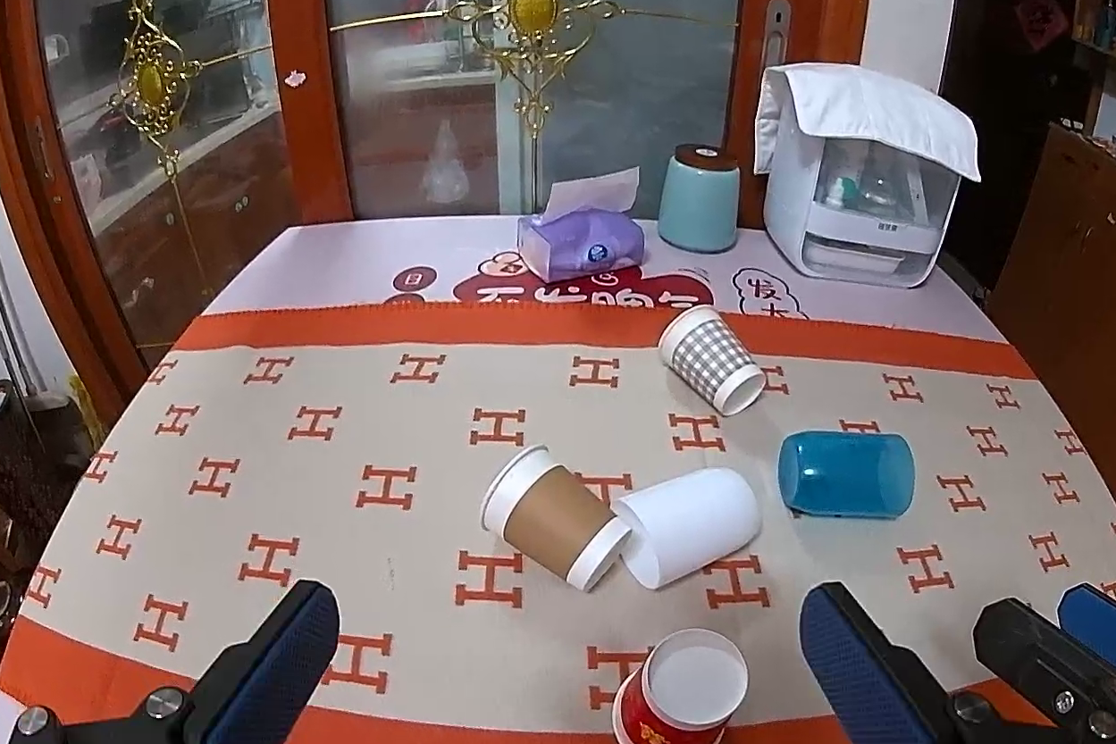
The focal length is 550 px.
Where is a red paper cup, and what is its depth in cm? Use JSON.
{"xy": [676, 702], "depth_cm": 23.9}
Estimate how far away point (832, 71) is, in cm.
51.0
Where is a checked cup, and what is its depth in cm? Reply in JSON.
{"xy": [710, 359], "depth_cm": 46.3}
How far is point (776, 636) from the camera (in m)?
0.336
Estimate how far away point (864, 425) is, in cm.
48.2
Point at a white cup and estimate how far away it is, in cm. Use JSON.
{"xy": [691, 528], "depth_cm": 34.2}
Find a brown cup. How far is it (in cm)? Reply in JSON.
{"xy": [556, 518], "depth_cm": 33.8}
